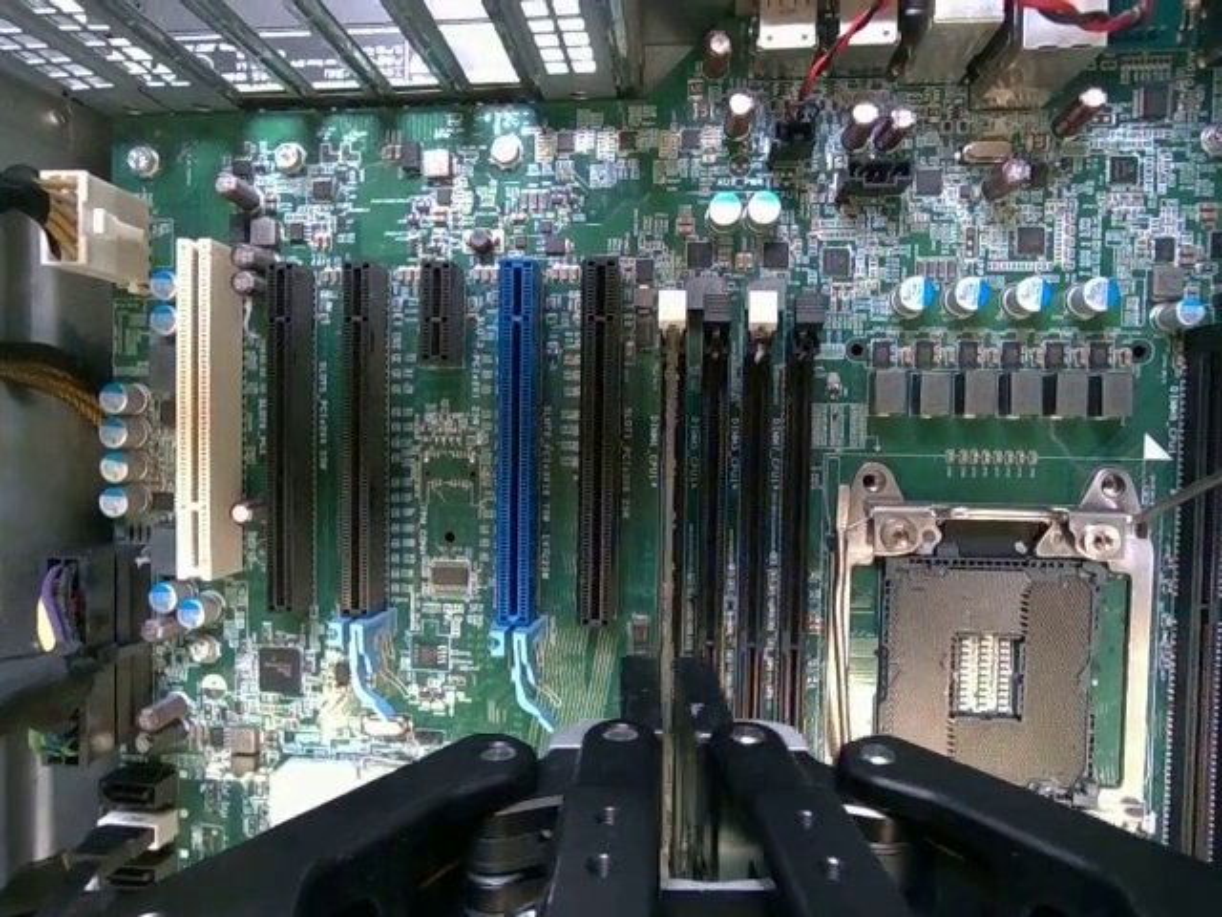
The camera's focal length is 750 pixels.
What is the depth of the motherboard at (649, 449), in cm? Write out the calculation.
Physical size ≈ 26.4 cm
Opposite edges: (151, 463), (1182, 436)
Apparent size = √((1182 − 151)² + (463 − 436)²) = 1031 px
Distance from the camera = focal length × physical size / apparent size = 750 × 26.4 / 1031 = 19.2 cm
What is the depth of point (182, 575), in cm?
18.9
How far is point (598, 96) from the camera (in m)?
0.19
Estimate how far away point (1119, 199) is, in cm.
17.8
